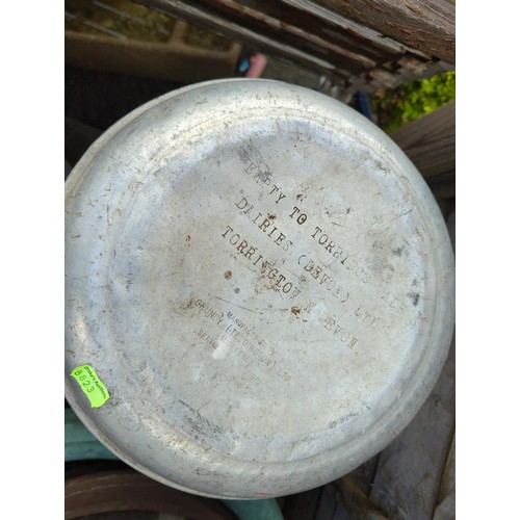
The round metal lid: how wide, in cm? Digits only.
21.9
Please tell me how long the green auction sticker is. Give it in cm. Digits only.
2.4
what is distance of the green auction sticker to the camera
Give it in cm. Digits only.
46.3
